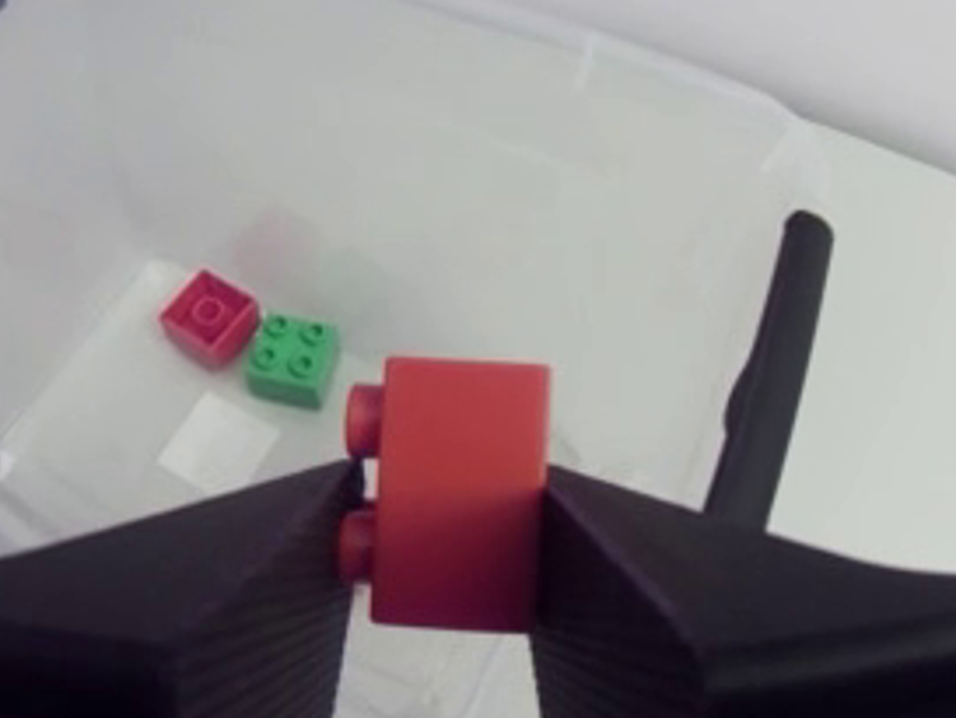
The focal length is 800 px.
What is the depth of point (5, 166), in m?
0.276
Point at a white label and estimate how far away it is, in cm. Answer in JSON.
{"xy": [218, 446], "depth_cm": 31.8}
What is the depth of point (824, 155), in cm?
44.2
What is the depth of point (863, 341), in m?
0.361
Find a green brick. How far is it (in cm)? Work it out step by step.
Location: (295, 344)
Endpoints: (246, 351), (329, 368)
Size in pixels = √((329 - 246)² + (368 - 351)²) = 85 px
True size ≈ 3.5 cm
Distance from the camera = focal length × true size / size in pixels = 800 × 3.5 / 85 = 32.9 cm
